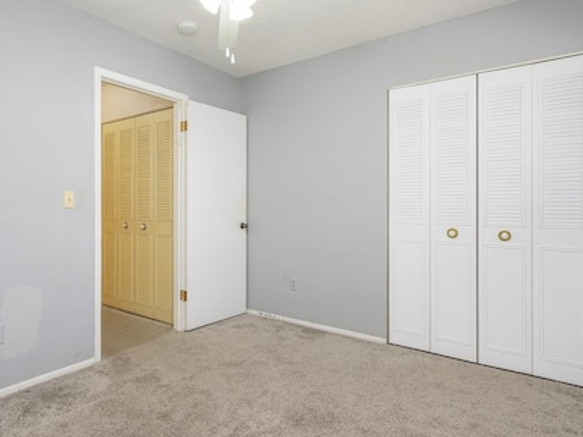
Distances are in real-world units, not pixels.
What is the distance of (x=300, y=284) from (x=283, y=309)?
12.9 inches

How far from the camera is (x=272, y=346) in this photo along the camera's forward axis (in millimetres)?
3066

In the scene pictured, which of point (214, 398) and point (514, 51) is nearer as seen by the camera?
point (214, 398)

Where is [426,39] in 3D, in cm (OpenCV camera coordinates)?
(101, -138, 301)

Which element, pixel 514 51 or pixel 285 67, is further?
pixel 285 67

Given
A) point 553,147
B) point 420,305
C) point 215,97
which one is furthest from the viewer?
point 215,97

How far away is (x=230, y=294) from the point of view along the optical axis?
380 centimetres

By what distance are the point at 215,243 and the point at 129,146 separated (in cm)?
141

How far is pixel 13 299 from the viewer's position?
2.14 meters

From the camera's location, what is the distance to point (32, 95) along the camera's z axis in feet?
7.20

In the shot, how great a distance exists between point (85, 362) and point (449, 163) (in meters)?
2.97

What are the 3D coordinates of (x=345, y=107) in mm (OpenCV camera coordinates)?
(449, -980, 3383)

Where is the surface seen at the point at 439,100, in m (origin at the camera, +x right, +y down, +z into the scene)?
(1.08, -0.89, 2.98)

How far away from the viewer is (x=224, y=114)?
3664mm

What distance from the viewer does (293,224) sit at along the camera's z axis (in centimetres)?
371

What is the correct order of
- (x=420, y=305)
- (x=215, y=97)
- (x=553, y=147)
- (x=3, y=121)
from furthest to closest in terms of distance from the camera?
(x=215, y=97) → (x=420, y=305) → (x=553, y=147) → (x=3, y=121)

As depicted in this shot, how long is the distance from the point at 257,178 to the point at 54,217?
202 centimetres

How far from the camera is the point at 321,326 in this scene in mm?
3563

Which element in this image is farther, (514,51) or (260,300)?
(260,300)

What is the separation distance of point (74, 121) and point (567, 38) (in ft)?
10.6

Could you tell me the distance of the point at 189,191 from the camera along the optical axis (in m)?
3.33

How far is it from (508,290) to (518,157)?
894mm

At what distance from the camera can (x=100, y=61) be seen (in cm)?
259
